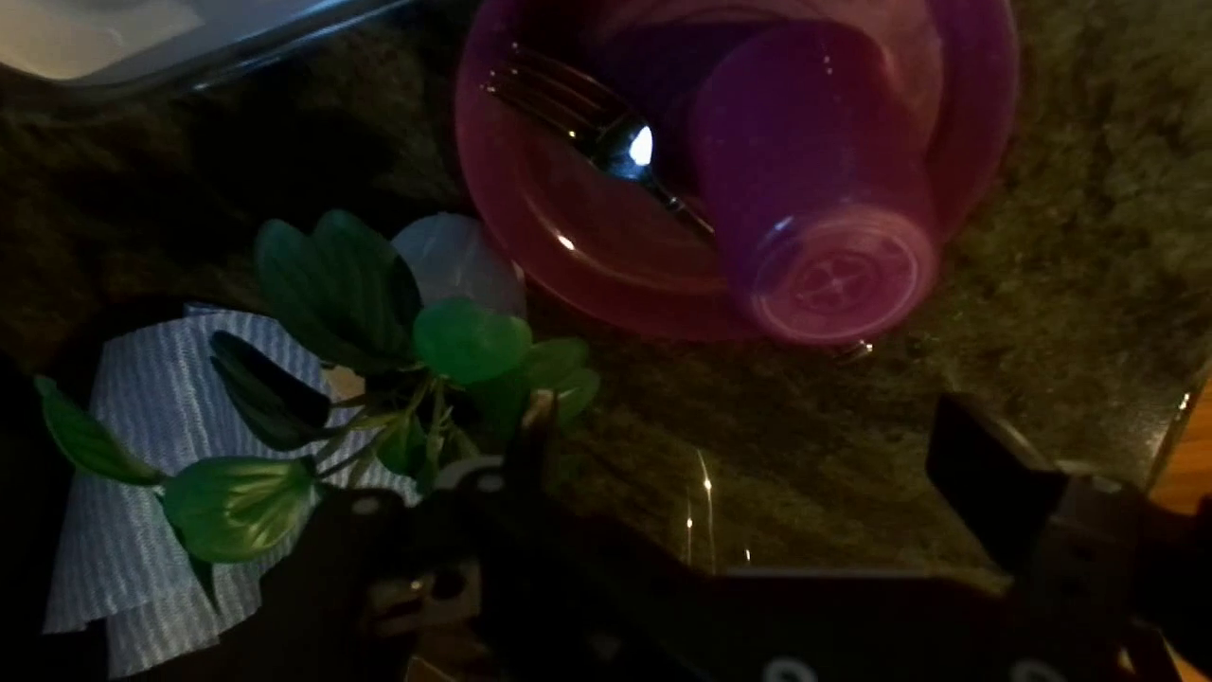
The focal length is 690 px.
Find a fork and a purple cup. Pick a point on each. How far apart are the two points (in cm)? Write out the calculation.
Fork: at (536, 83), depth ≈ 23.3 cm
Purple cup: at (814, 181), depth ≈ 18.1 cm
Offset in the image plane ≈ 9.0 cm
Depth offset = 23.3 - 18.1 = 5.2 cm
Total distance = √(offset in the image plane² + depth offset²) = √(9.0² + 5.2²) = 10.4 cm
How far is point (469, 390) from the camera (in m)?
0.24
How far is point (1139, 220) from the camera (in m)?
0.27
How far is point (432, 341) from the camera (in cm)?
20.5
